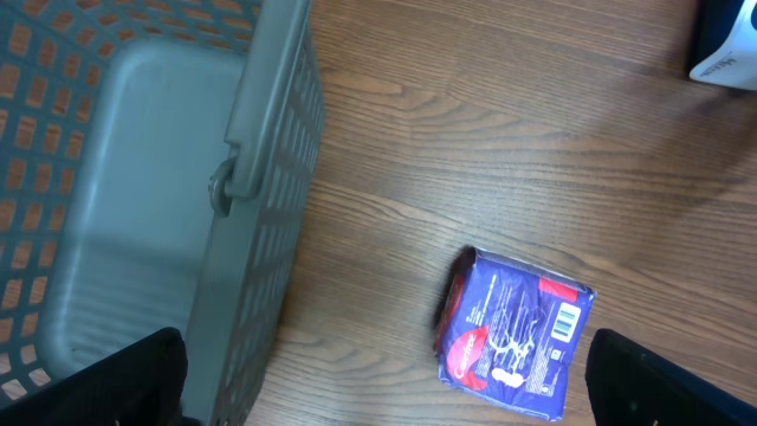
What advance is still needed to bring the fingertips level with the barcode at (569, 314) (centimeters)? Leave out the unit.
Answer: 20.1
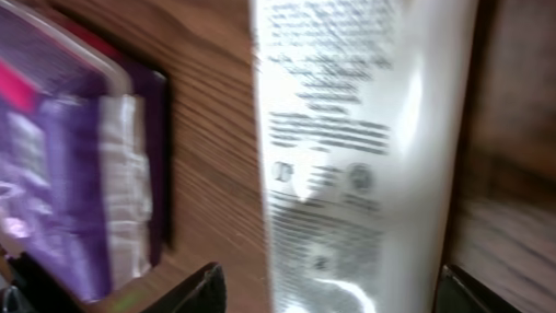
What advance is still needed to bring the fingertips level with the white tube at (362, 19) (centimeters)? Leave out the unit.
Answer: 2.3
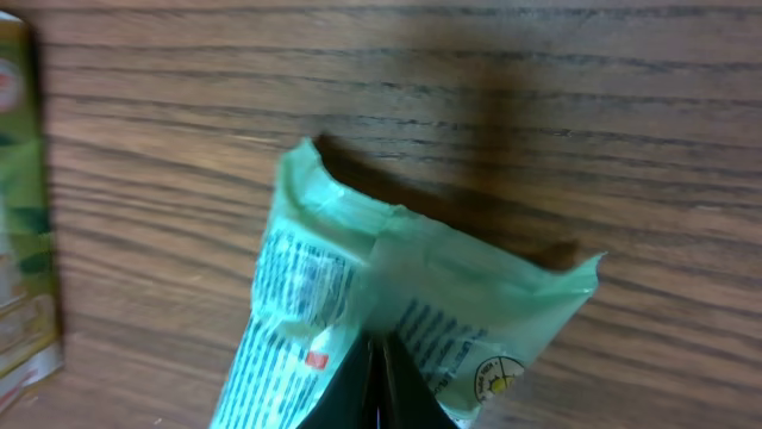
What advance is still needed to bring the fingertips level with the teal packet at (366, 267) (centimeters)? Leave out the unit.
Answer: 0.7
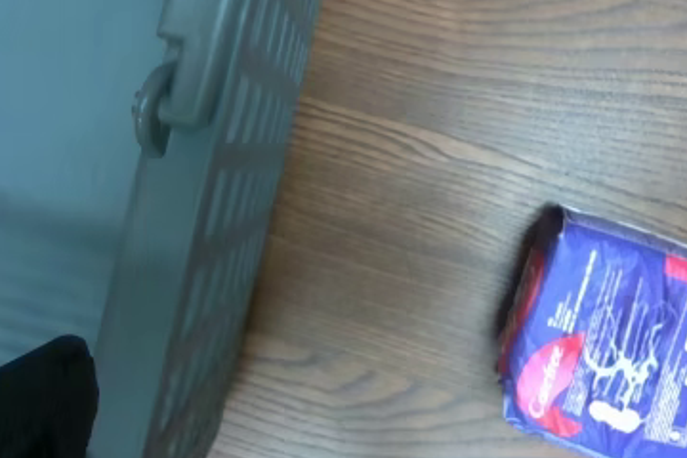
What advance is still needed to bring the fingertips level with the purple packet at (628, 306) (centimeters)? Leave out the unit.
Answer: 20.4
